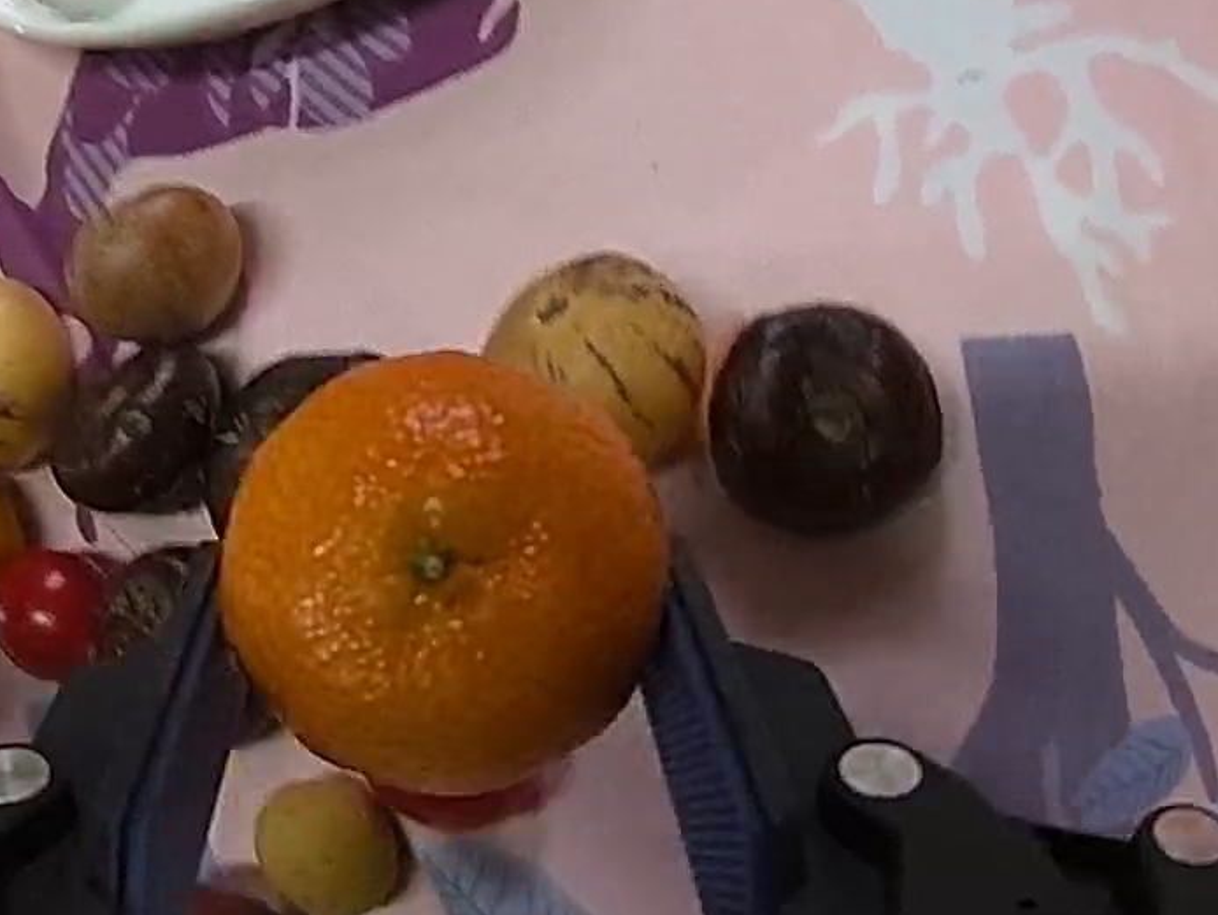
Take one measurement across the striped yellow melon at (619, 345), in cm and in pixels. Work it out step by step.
Actual span ≈ 3.9 cm
Endpoints: (527, 282), (704, 405)
Span in pixels = √((704 - 527)² + (405 - 282)²) = 216 px
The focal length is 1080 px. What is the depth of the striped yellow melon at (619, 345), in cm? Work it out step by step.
Distance from the camera = focal length · actual span / span in pixels = 1080 · 3.9 / 216 = 19.5 cm
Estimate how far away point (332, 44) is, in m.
0.275
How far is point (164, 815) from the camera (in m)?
0.077
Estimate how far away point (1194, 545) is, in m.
0.161
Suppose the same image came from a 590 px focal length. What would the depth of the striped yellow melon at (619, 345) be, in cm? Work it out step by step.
Distance from the camera = focal length · actual span / span in pixels = 590 · 3.9 / 216 = 10.7 cm
